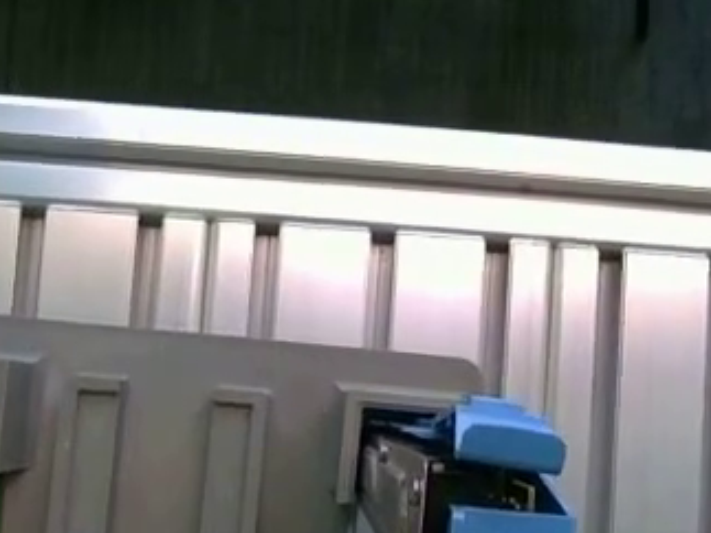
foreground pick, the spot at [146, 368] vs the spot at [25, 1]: The spot at [146, 368]
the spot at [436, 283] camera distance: 300 mm
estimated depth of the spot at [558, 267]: 304 mm
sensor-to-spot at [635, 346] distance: 300 mm
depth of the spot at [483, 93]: 1197 mm
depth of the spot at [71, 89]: 1169 mm
